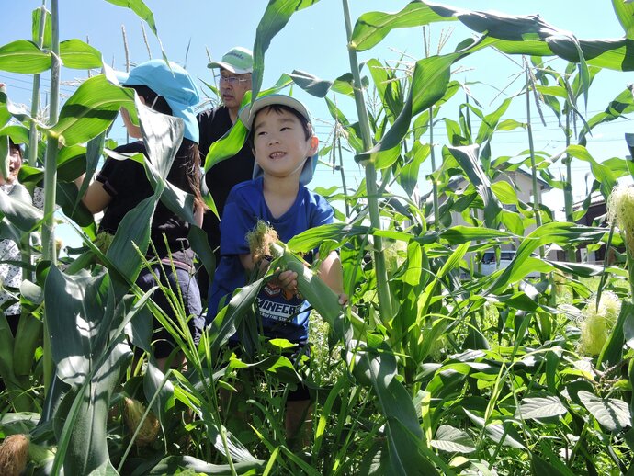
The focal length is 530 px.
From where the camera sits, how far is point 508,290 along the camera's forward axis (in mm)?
1186

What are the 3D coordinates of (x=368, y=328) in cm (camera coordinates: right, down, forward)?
(9, 16, 93)

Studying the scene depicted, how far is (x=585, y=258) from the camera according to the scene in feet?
5.87

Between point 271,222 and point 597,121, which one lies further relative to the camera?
point 597,121

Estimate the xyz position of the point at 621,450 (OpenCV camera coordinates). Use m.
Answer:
(0.61, 0.42, 1.05)

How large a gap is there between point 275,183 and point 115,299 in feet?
2.54

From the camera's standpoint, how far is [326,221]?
1.49 meters

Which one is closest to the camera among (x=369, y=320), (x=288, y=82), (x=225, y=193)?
(x=369, y=320)

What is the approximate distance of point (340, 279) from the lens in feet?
4.43

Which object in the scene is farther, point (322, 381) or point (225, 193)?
point (225, 193)

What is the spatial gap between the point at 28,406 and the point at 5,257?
832 millimetres

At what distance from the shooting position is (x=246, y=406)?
104cm

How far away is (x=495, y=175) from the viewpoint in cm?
188

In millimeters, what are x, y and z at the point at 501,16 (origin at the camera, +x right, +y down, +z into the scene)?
(269, -325, 770)

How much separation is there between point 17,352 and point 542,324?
3.78 ft

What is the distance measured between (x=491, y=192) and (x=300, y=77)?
1.49ft

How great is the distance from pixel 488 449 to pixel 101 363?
0.67 metres

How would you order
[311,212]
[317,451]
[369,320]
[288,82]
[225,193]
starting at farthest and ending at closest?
[225,193]
[311,212]
[288,82]
[369,320]
[317,451]

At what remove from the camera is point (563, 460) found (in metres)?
0.98

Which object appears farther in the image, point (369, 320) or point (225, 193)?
point (225, 193)

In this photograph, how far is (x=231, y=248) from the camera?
4.48ft

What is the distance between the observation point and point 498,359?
0.87m

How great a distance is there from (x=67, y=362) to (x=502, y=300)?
0.69m
